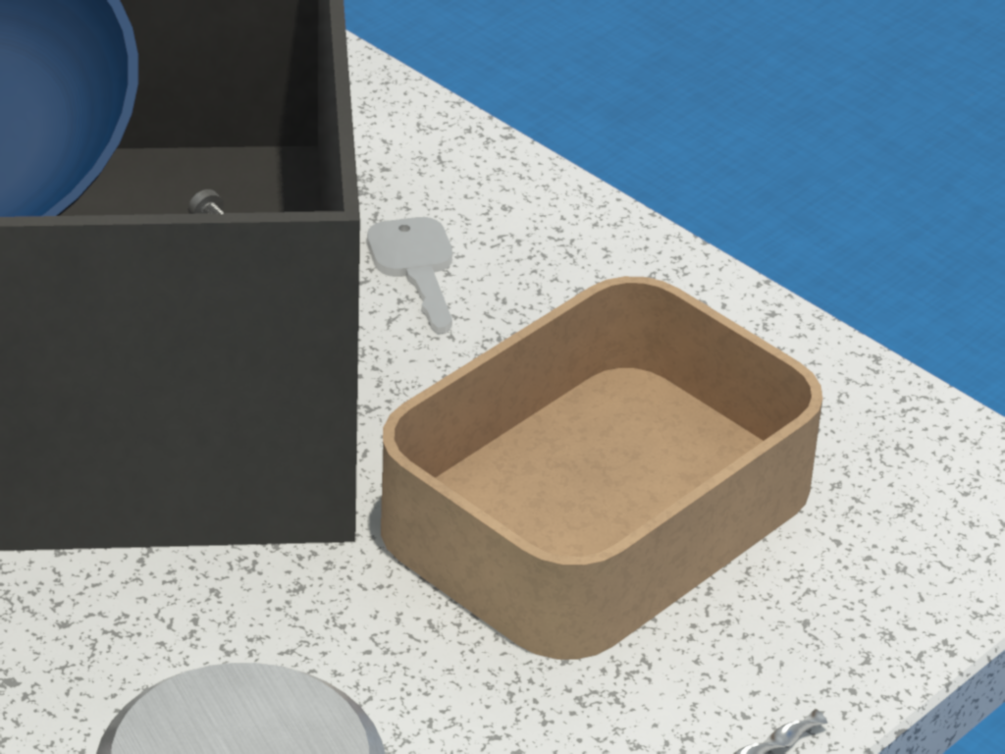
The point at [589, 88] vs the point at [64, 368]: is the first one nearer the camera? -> no
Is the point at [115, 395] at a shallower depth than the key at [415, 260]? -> yes
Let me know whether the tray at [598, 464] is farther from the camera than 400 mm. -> yes
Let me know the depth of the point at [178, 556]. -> 950 mm
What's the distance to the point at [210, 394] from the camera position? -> 916 mm
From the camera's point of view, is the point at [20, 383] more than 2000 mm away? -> no
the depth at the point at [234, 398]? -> 918 mm
